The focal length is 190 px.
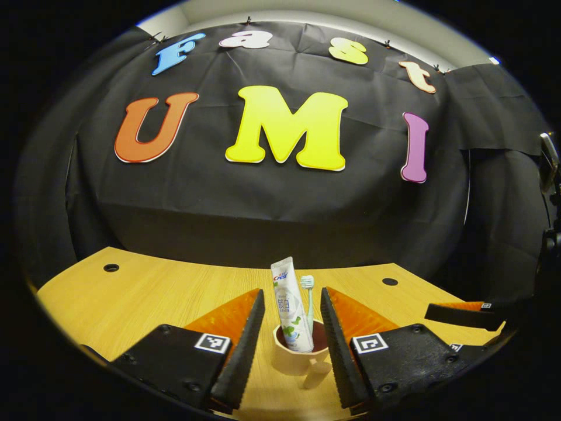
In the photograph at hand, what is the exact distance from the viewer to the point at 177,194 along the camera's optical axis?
17.83 inches

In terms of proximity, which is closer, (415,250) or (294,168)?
(294,168)

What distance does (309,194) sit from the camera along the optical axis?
0.50 meters

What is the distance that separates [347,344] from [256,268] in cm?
48.2

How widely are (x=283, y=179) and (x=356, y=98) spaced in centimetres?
42.7

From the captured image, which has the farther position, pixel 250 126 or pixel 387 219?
pixel 387 219

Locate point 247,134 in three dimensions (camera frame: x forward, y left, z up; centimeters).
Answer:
(47.2, 9.4, 23.6)

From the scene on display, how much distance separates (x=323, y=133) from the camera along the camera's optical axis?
49.2 centimetres

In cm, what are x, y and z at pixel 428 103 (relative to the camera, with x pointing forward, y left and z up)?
(49.6, -64.1, 55.8)

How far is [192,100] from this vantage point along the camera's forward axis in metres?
0.44

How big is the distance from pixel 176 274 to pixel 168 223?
0.526 feet

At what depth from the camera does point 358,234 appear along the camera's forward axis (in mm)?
533

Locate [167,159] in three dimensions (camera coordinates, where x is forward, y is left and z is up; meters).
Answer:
(0.443, 0.323, 0.164)

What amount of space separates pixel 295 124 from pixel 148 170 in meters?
0.45

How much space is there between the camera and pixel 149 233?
0.45 m

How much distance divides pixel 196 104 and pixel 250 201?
0.39 metres

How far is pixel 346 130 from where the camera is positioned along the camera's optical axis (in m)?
0.50

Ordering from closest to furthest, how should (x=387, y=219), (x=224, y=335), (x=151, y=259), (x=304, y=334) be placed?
(x=224, y=335)
(x=304, y=334)
(x=151, y=259)
(x=387, y=219)

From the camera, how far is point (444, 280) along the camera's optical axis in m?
0.54

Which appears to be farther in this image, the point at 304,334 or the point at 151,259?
the point at 151,259

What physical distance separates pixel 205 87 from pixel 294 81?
290mm

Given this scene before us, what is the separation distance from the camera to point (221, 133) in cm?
46.6

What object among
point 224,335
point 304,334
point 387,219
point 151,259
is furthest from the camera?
point 387,219
